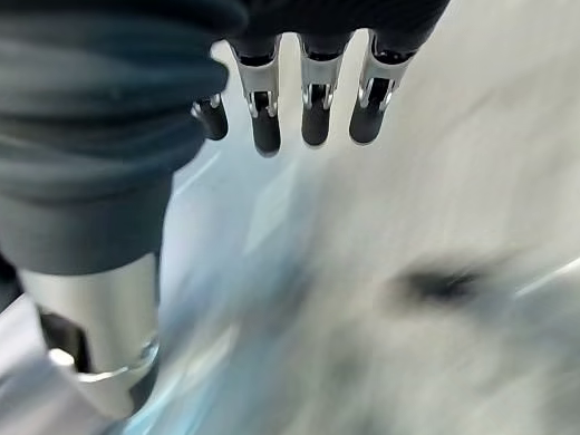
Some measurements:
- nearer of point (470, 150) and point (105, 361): point (105, 361)
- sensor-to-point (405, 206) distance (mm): 552
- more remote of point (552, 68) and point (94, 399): point (552, 68)
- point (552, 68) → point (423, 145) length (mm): 195
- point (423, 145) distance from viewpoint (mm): 556
